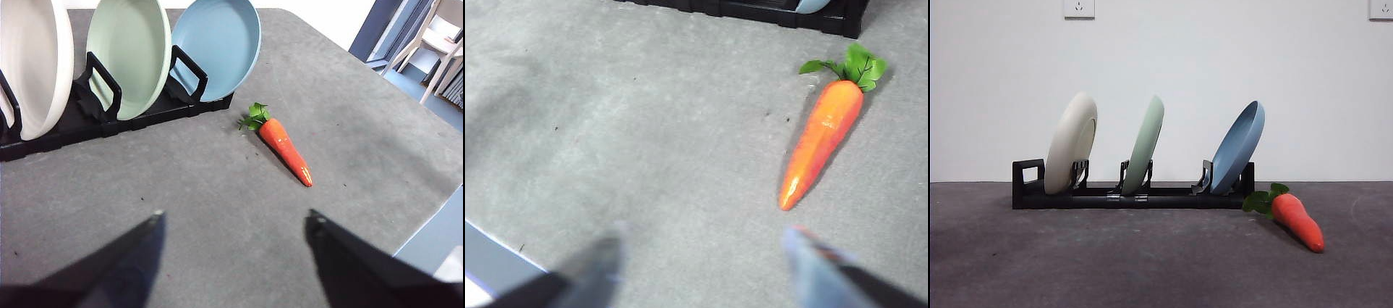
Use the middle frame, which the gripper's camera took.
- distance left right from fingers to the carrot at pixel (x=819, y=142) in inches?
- 4.2 inches to the right
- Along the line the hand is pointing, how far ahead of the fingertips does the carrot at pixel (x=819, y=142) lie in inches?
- About 9.0 inches
